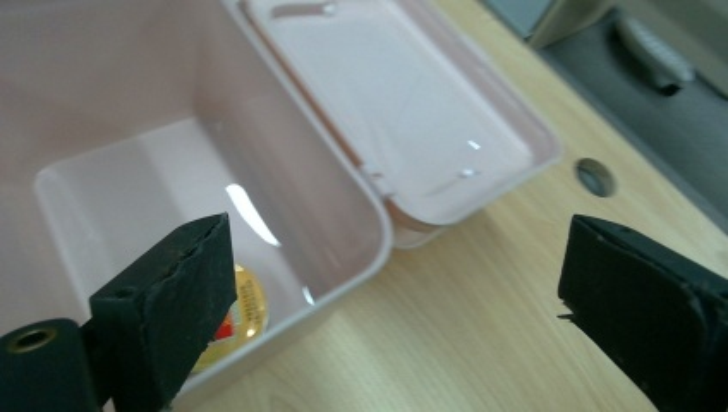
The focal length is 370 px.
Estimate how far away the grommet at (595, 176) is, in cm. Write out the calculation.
Physical size ~ 4.8 cm
Opposite edges: (579, 160), (611, 193)
Size in the image = sqrt((611 - 579)**2 + (193 - 160)**2) = 46 px
Depth = focal length * physical size / size in the image = 370 * 4.8 / 46 = 38.6 cm
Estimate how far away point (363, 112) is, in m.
0.252
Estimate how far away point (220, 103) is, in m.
0.310
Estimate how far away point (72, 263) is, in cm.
24.8
